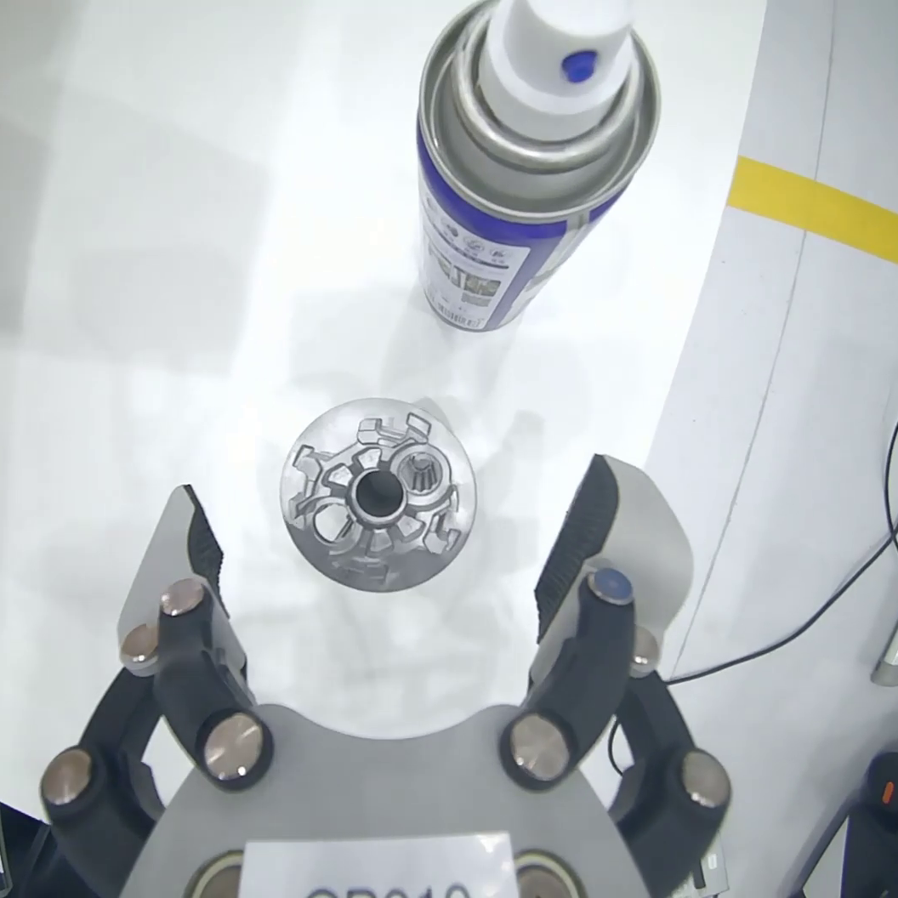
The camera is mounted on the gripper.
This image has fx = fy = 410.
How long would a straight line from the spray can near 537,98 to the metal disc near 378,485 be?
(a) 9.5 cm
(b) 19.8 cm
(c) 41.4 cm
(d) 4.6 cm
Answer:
a
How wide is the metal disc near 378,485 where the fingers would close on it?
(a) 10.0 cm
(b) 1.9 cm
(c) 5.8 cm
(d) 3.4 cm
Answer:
c
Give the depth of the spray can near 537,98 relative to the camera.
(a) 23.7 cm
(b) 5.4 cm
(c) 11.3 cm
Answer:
b
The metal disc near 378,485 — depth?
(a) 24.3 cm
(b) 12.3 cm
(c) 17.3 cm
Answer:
b
